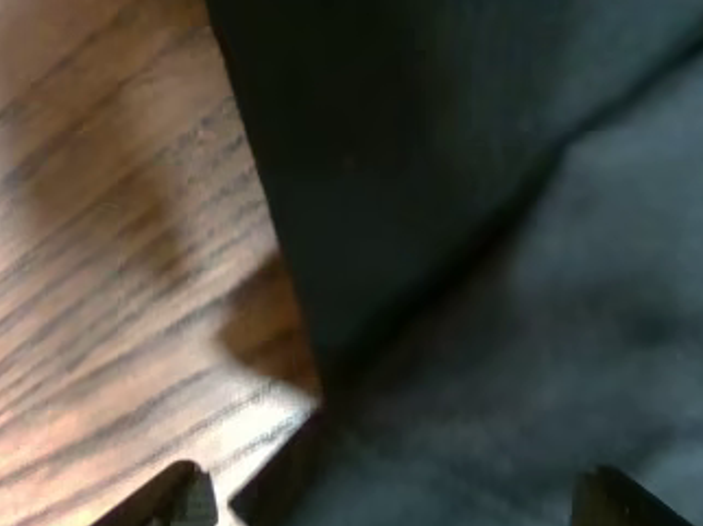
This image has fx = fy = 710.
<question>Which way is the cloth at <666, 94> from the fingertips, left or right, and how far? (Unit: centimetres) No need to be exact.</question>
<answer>Maybe 4 centimetres to the right.</answer>
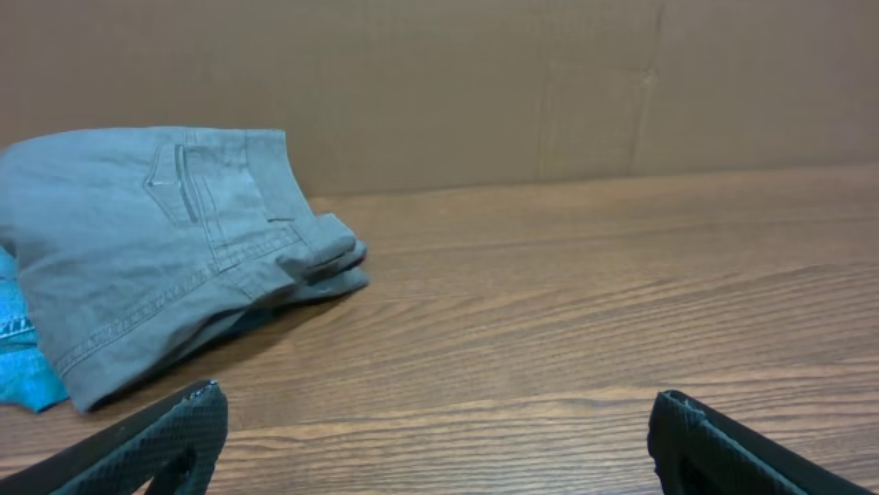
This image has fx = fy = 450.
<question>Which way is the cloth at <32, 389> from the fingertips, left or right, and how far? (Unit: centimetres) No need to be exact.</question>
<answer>Maybe 28 centimetres to the left.</answer>
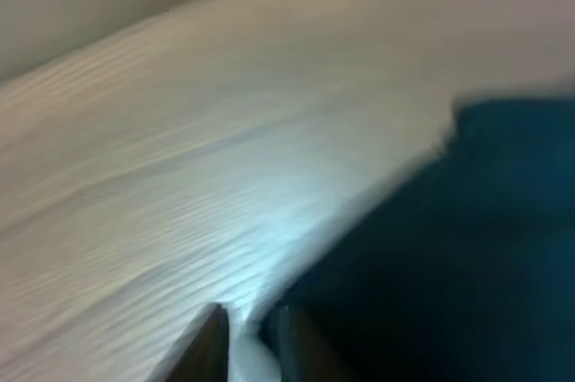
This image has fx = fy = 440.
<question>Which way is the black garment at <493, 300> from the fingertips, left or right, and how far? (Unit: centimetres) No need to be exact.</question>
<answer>Maybe 19 centimetres to the right.</answer>
